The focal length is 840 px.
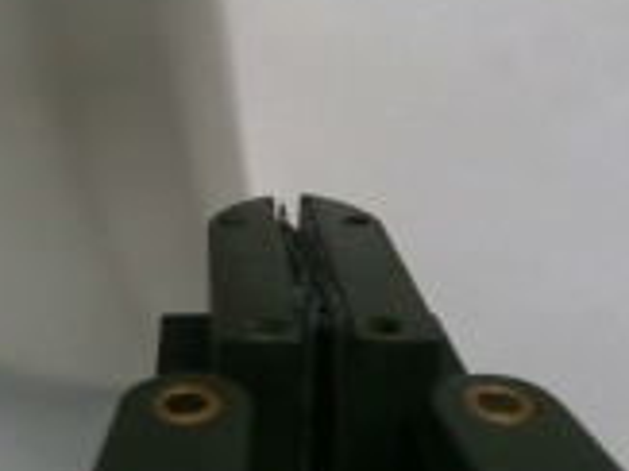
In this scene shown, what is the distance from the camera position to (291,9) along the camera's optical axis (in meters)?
0.213

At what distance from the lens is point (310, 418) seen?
8.6cm

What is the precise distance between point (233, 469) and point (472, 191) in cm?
13.4

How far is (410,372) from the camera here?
3.05 inches

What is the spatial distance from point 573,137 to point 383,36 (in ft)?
0.166

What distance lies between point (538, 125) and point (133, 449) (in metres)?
0.153

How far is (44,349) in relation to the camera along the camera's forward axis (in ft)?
0.515

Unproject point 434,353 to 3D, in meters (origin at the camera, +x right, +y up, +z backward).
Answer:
(0.010, -0.011, -0.078)

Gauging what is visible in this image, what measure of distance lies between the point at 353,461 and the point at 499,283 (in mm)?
105

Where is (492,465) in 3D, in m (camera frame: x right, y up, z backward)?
(0.013, -0.017, -0.066)

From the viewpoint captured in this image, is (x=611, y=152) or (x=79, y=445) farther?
(x=611, y=152)

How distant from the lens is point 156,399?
0.233 ft

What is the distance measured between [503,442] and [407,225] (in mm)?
116

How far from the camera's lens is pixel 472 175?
0.624 feet

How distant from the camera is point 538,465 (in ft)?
0.218

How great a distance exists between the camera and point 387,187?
18.8cm

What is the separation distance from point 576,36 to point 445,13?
0.104 ft

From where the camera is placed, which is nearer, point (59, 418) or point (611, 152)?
point (59, 418)

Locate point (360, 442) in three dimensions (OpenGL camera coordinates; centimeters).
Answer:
(0.4, -1.9, -7.8)

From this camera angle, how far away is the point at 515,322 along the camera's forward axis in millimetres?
173
